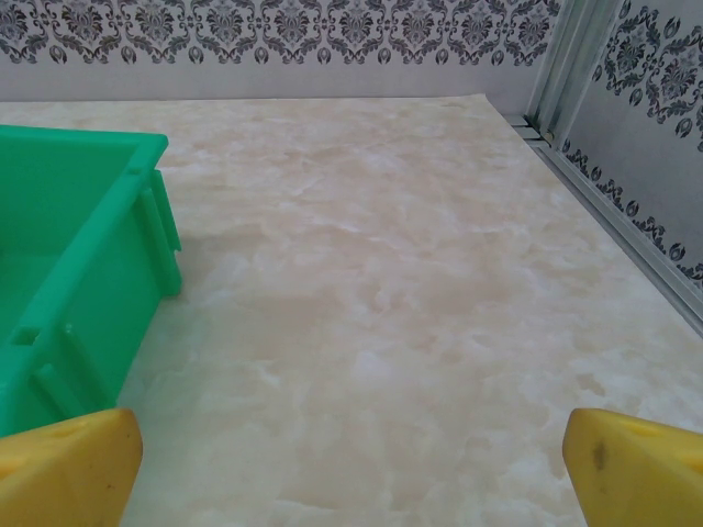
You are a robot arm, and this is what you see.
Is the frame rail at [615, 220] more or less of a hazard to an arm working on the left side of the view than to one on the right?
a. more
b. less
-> b
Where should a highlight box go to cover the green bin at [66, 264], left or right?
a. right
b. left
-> b
